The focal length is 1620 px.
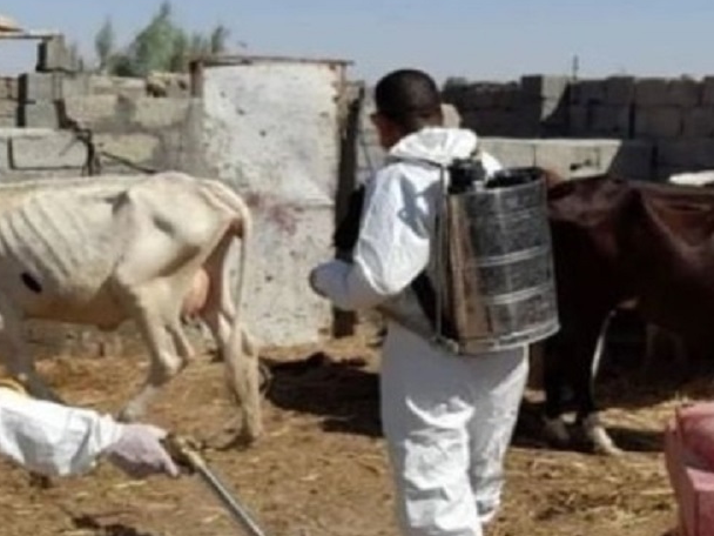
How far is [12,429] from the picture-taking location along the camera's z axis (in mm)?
3489

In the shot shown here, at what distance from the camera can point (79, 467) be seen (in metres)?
3.53

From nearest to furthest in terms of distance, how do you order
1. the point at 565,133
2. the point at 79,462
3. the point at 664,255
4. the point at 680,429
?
the point at 79,462, the point at 680,429, the point at 664,255, the point at 565,133

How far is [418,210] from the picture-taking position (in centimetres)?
464

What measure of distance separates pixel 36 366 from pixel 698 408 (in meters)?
5.60

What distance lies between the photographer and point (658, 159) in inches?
480

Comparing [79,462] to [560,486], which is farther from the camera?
[560,486]

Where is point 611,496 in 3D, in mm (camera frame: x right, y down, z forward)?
(1116, 1004, 7051)

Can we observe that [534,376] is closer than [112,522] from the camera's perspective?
No

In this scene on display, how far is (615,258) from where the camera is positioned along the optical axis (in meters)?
8.16

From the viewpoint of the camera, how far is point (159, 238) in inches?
311

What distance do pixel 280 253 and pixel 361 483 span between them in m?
3.35

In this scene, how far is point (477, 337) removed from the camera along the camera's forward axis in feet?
15.3

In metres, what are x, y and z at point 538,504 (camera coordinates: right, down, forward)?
(0.78, 1.02, 6.95)

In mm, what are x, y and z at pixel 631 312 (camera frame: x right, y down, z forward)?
(1467, 235, 8613)

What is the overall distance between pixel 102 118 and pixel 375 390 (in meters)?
2.40

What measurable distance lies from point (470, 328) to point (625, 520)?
2354mm

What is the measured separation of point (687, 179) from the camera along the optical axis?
1006cm

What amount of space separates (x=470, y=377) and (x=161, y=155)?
576 cm

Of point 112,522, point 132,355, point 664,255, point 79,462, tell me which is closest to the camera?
point 79,462

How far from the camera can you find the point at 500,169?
4831mm

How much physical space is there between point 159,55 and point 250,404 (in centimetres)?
2528
